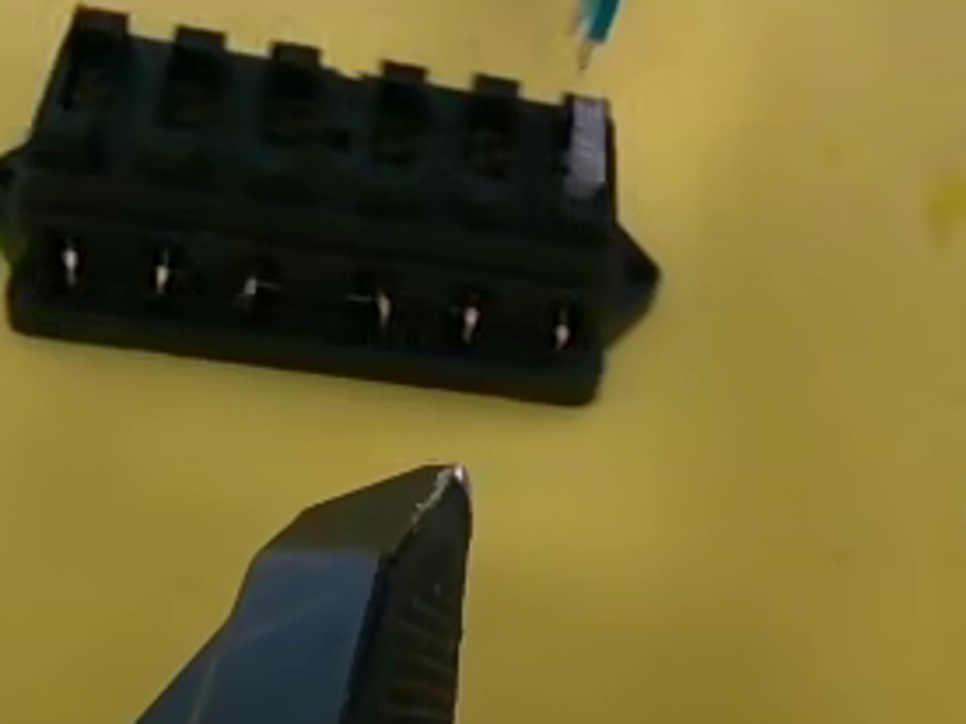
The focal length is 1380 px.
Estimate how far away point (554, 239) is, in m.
0.207
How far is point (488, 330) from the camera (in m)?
0.214
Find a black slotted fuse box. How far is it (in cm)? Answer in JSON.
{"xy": [208, 197], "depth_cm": 20.0}
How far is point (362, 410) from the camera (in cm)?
21.9
